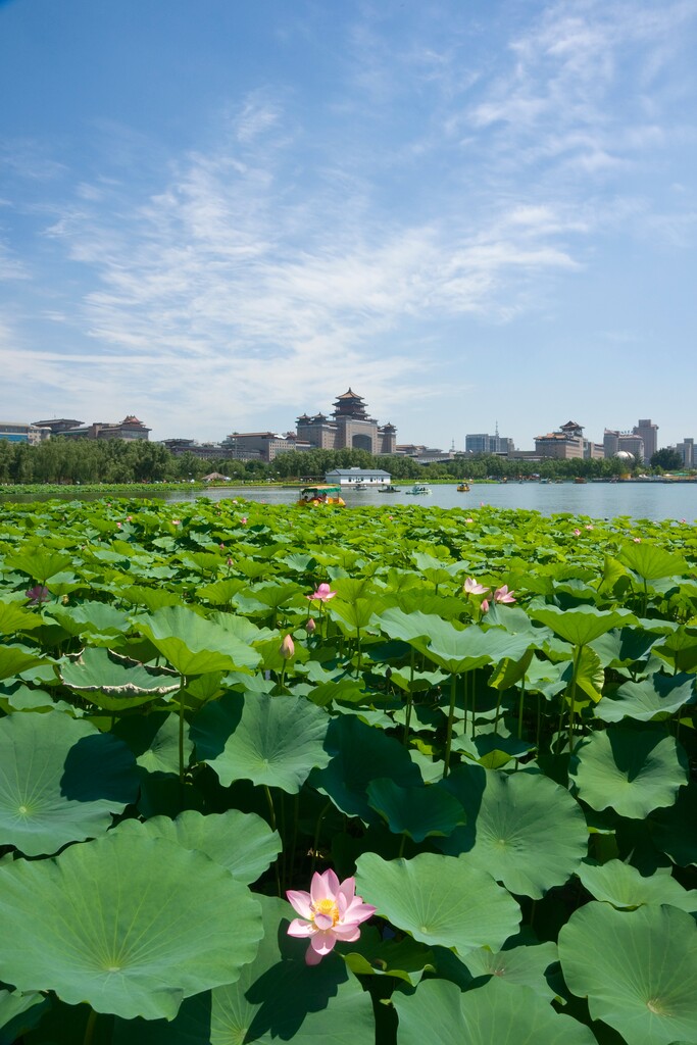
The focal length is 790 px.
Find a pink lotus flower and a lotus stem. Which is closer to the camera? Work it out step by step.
Pink lotus flower: at (328, 914), depth ≈ 176.4 cm
Lotus stem: at (274, 829), depth ≈ 258.4 cm
Compare the depths: 176.4 < 258.4
Closer: pink lotus flower
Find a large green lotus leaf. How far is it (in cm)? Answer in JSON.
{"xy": [218, 838], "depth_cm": 210.8}
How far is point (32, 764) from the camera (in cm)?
229.2
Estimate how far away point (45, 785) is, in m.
2.259
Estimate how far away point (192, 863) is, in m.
1.798
